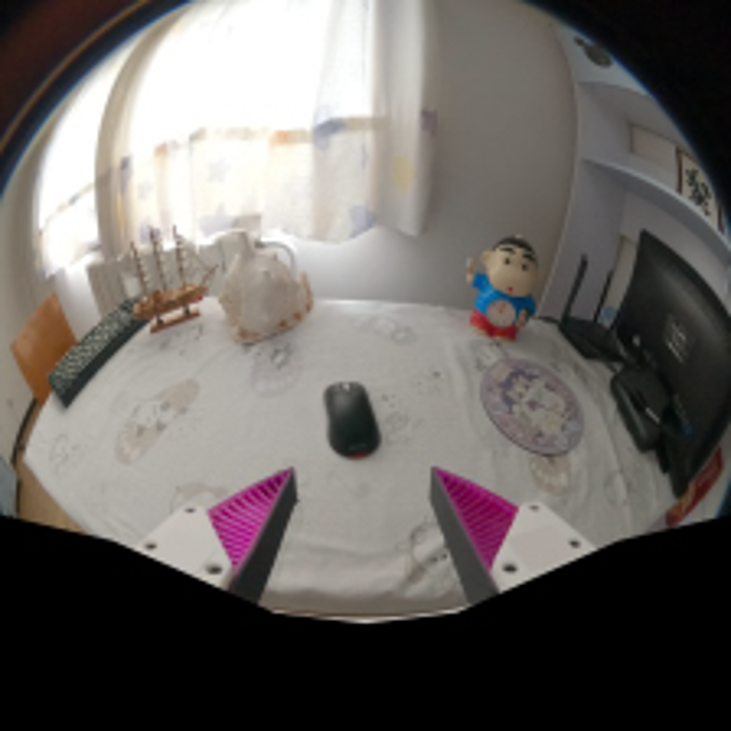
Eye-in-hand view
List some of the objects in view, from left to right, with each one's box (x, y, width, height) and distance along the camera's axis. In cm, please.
1. wooden model ship: [131, 228, 84, 105]; 49.8 cm
2. white ceramic pitcher: [219, 232, 94, 111]; 47.7 cm
3. black computer mouse: [323, 382, 59, 78]; 36.3 cm
4. cartoon boy figurine: [467, 235, 71, 104]; 52.3 cm
5. round purple mat: [480, 359, 104, 98]; 44.8 cm

